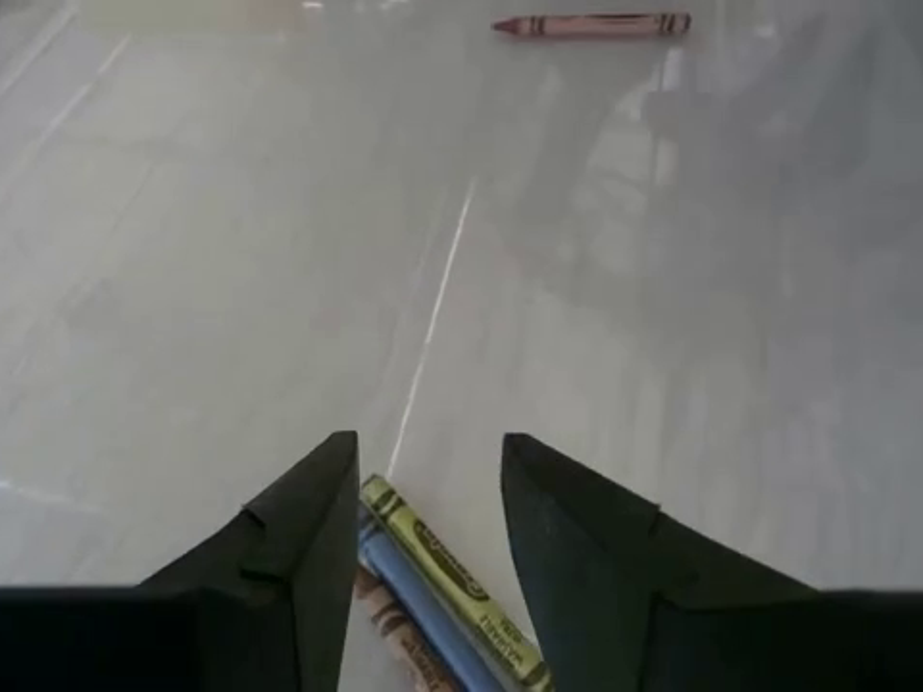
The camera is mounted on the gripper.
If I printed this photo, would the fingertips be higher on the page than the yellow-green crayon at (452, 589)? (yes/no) Yes.
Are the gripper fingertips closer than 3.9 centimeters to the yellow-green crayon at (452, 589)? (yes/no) No.
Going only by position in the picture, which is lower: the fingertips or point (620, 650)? Point (620, 650).
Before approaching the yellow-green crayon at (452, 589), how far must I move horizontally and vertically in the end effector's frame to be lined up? Right by 1.0 centimeters, then down by 6.3 centimeters.
